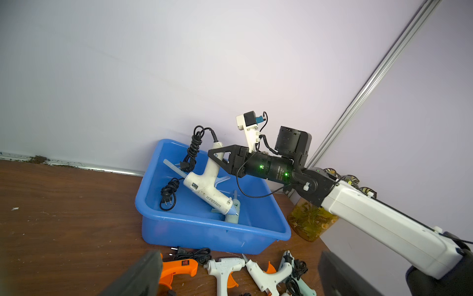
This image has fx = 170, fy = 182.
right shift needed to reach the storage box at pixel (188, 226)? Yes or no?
No

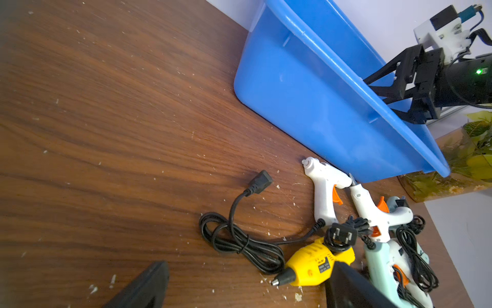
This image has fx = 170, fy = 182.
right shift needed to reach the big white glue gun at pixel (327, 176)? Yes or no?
Yes

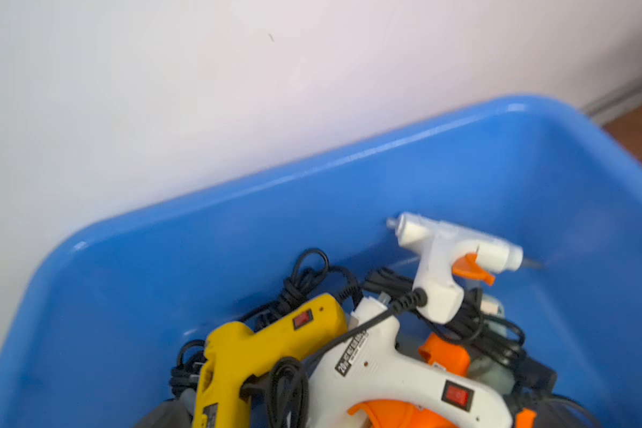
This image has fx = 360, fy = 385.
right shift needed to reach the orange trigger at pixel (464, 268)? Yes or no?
Yes

